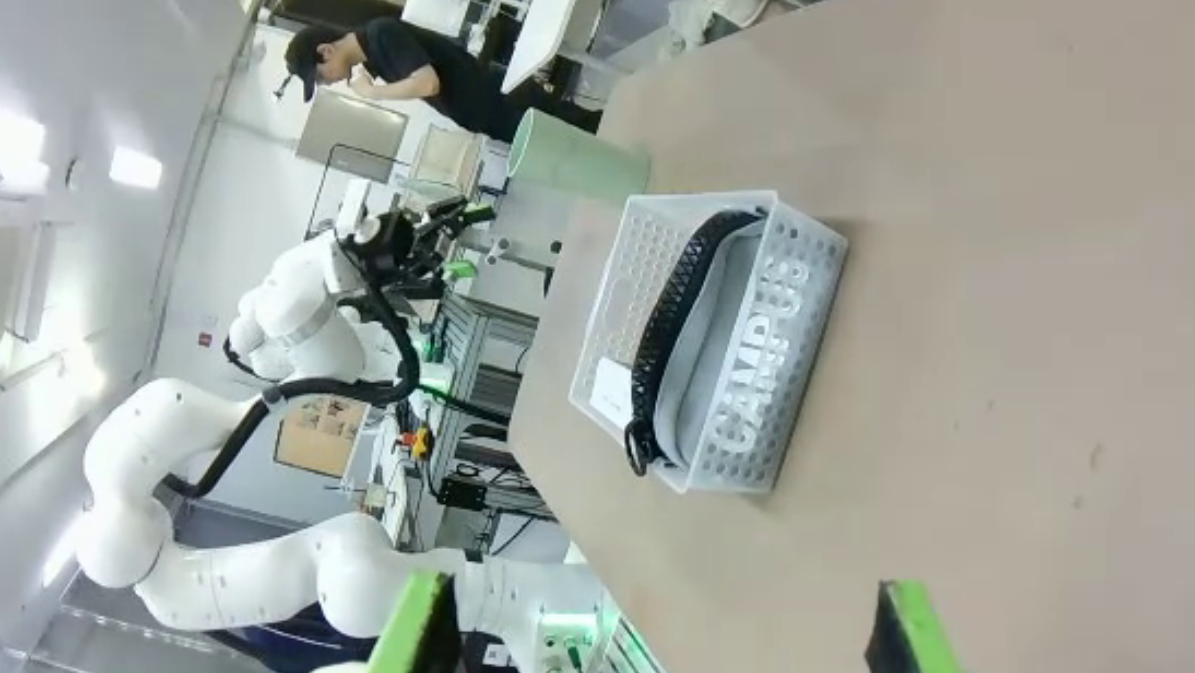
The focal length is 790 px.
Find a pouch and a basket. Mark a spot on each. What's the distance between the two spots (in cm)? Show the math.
Pouch: pixel (706, 335), depth: about 57.4 cm
Basket: pixel (802, 322), depth: about 54.6 cm
Difference in the image plane: about 6.6 cm
Depth difference = 57.4 - 54.6 = 2.8 cm
Total distance = sqrt(difference in the image plane^2 + depth difference^2) = sqrt(6.6^2 + 2.8^2) = 7.2 cm
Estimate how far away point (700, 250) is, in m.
0.55
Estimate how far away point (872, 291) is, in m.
0.51
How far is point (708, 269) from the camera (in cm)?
55.9
